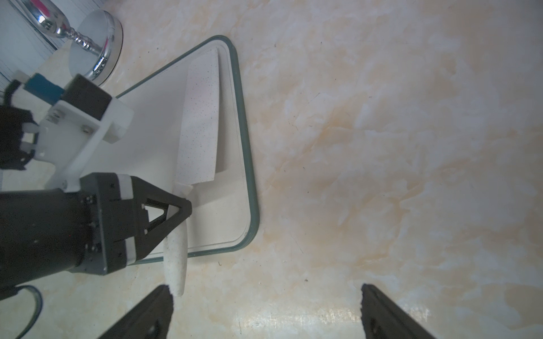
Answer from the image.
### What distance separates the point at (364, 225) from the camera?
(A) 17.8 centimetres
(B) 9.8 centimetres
A

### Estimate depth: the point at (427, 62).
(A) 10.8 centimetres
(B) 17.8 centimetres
B

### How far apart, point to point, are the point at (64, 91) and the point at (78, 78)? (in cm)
1.3 centimetres

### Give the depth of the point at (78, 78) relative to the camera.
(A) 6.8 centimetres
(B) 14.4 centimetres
B

